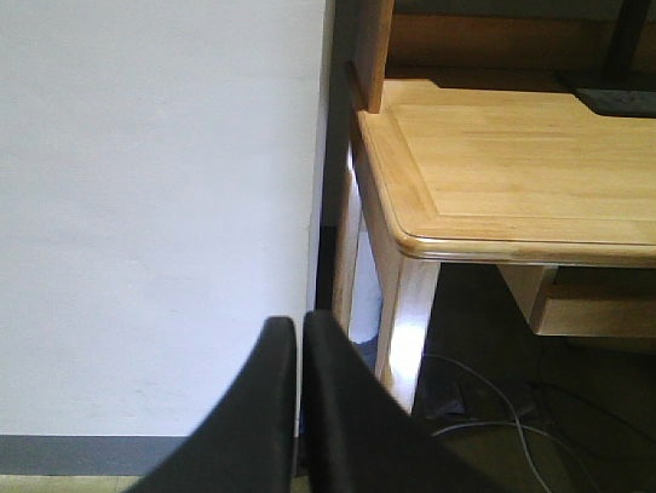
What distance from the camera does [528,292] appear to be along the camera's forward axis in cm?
61.1

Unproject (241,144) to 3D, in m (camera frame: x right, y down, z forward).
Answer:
(-0.108, -0.127, 0.742)

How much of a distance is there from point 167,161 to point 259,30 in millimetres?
199

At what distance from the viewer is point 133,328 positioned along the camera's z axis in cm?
88.3

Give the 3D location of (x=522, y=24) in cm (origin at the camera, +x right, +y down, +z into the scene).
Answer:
(30.3, -34.7, 94.2)

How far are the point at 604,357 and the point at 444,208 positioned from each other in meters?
1.205

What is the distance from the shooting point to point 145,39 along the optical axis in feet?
2.133

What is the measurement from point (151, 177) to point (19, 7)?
24.8 centimetres

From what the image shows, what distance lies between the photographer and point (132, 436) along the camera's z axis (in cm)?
102.3

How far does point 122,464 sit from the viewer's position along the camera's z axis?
1062mm

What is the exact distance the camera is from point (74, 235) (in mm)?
784

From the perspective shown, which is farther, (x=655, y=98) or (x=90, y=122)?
(x=655, y=98)

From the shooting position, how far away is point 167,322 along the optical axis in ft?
2.894

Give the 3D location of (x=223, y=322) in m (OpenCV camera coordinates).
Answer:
(-0.155, 0.113, 0.894)

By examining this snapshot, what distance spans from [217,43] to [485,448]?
1004mm

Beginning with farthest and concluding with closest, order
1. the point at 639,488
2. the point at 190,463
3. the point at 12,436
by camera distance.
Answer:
the point at 639,488 → the point at 12,436 → the point at 190,463

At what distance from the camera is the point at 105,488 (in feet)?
3.486

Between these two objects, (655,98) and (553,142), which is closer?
(553,142)

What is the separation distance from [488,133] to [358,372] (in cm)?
70.7

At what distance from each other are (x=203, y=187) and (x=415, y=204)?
0.338 metres

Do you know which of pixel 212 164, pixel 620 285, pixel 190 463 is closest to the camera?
pixel 190 463

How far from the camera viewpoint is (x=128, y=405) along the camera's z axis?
97.6 cm

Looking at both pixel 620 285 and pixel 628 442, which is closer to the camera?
pixel 620 285
